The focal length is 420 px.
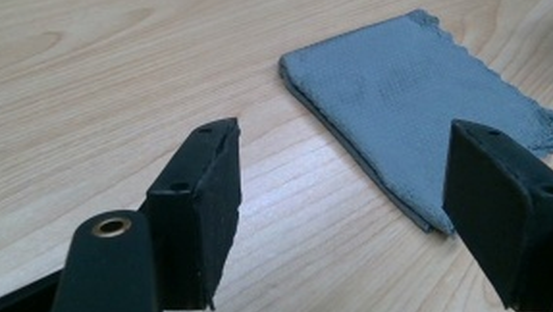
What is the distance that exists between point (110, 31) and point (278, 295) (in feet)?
0.54

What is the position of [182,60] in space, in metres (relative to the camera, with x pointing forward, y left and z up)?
(0.220, 0.049, 0.050)

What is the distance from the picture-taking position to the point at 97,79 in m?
0.20

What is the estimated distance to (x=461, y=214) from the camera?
0.09 m

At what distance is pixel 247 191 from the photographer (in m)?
0.18

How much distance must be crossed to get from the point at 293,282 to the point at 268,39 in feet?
0.47

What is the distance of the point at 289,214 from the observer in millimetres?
173

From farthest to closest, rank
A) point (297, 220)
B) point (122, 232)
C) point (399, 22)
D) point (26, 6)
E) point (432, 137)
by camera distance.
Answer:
point (399, 22)
point (26, 6)
point (432, 137)
point (297, 220)
point (122, 232)

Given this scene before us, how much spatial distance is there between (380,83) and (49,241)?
169 mm

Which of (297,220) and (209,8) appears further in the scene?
(209,8)

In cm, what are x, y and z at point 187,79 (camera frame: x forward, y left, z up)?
(21.2, 4.4, 3.9)

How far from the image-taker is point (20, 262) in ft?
0.49

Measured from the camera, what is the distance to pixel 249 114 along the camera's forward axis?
0.20 metres

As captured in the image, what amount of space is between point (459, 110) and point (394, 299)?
0.379 feet

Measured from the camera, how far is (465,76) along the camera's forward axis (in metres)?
0.24

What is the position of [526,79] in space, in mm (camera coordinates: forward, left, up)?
(251, -158, 48)

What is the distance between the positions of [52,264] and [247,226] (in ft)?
0.22

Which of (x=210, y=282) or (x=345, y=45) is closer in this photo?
(x=210, y=282)

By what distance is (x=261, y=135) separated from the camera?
196mm

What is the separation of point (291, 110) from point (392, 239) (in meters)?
0.08

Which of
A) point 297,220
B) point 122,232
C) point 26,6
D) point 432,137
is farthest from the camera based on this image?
point 26,6

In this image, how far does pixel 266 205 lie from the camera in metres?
0.17

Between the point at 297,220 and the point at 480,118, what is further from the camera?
the point at 480,118
